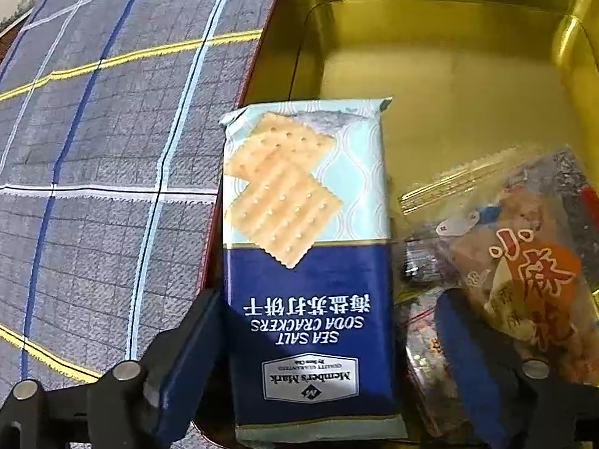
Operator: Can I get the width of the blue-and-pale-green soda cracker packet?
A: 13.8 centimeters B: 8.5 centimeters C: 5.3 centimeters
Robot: C
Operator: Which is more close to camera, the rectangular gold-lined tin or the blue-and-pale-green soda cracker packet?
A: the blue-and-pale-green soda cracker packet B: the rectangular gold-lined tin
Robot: A
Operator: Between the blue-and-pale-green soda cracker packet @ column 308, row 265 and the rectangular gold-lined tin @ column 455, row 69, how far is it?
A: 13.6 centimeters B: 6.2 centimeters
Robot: A
